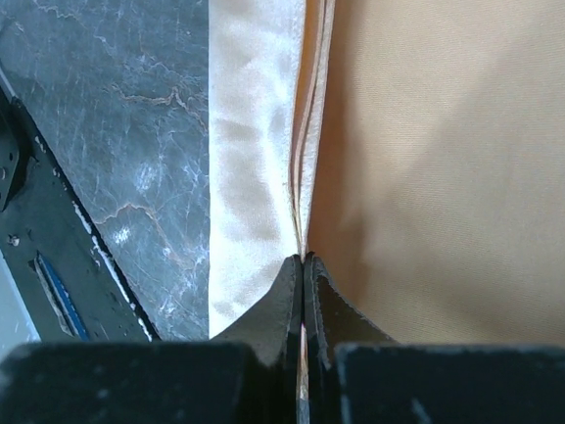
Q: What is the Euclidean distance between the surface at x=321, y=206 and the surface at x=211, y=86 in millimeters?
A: 74
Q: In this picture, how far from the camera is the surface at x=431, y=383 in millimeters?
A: 32
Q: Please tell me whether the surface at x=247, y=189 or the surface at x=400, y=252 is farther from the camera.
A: surface at x=247, y=189
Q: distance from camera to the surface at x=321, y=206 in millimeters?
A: 165
